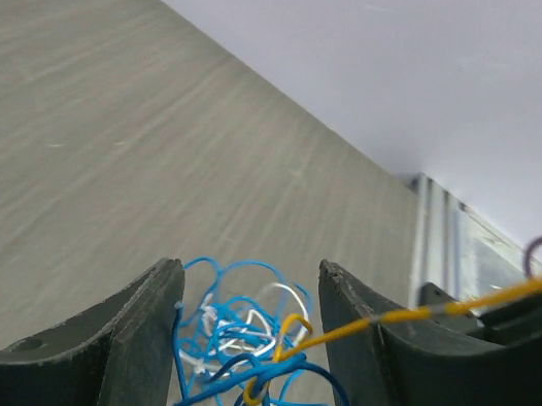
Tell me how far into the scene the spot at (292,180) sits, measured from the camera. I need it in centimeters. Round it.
41 cm from the camera.
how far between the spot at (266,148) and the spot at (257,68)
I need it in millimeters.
Just about 148 mm.
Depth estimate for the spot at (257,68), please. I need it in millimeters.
About 513 mm from the camera.
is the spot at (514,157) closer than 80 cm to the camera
Yep.
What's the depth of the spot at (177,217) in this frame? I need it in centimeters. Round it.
Around 30 cm.
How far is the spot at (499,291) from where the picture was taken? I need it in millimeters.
The camera is 480 mm from the spot at (499,291).
